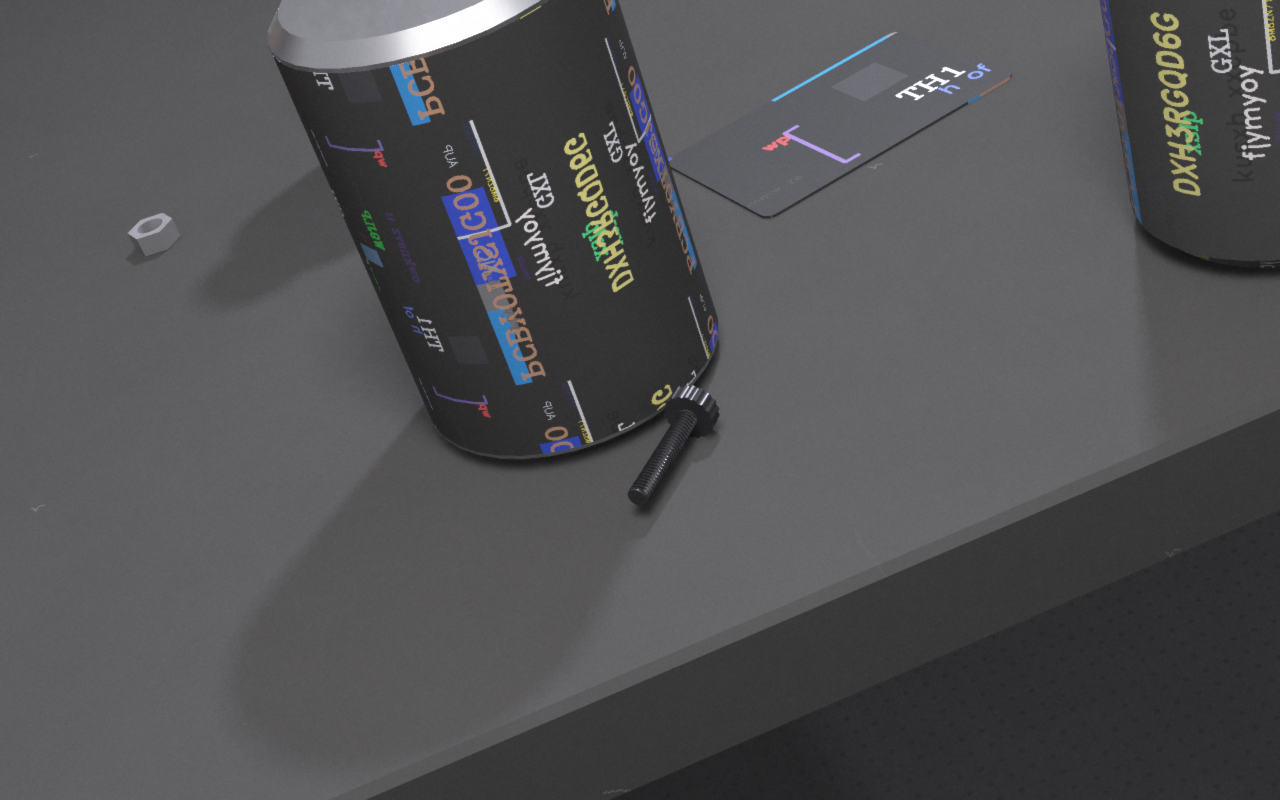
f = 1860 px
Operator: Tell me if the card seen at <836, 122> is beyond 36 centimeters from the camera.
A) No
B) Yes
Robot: B)
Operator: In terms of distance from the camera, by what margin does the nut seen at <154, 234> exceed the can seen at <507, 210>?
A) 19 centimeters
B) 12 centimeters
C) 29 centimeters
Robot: A)
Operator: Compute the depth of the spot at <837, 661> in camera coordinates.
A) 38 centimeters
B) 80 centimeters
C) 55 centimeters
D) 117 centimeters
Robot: A)
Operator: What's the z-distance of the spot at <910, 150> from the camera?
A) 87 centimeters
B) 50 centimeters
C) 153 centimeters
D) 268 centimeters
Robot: B)
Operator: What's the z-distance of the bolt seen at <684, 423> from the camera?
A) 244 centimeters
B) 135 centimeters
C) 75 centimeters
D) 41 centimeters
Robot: D)
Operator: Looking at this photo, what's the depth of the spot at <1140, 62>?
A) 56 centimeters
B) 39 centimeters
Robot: B)
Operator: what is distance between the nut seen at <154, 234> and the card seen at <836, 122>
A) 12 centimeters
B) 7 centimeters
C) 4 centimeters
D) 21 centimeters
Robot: D)
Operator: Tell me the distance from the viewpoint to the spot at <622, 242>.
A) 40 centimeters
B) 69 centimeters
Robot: A)
